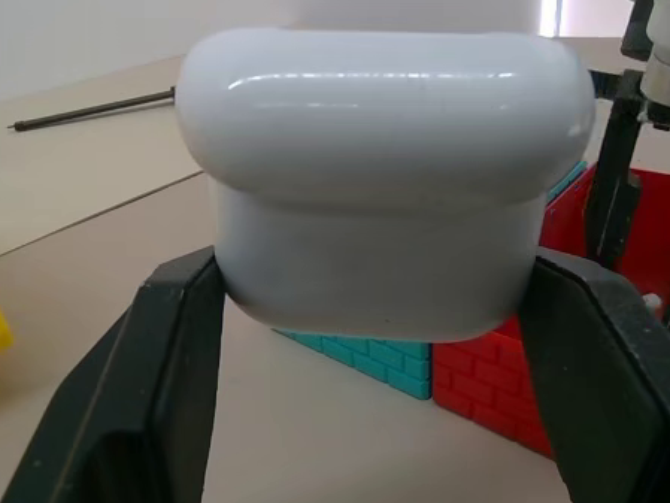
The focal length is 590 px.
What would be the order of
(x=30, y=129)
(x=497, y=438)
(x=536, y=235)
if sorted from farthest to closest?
1. (x=30, y=129)
2. (x=497, y=438)
3. (x=536, y=235)

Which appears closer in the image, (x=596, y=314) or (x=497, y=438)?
(x=596, y=314)

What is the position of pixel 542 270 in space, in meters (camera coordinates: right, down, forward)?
(0.032, 0.003, 0.091)

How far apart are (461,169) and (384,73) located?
0.01 m

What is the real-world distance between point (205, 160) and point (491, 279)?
0.04 meters

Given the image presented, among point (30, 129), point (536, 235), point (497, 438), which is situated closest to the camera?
point (536, 235)

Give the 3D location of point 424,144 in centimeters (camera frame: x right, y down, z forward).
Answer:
(1.0, -1.3, 6.9)

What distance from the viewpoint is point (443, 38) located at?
0.239 ft

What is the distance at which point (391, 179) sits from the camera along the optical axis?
0.07m

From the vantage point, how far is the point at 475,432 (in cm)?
17.9

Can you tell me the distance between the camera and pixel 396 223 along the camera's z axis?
0.271 feet

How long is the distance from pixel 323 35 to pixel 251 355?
0.526 feet

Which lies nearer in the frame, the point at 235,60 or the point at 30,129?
the point at 235,60

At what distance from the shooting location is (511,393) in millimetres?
171

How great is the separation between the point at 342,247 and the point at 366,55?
0.091 feet

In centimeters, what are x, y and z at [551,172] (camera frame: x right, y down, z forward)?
(2.6, -1.0, 7.2)

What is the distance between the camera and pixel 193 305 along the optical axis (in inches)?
3.10

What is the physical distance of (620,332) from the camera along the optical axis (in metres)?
0.07

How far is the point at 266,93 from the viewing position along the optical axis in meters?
0.07

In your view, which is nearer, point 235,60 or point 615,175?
point 235,60

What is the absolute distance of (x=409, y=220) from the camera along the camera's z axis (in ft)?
0.27
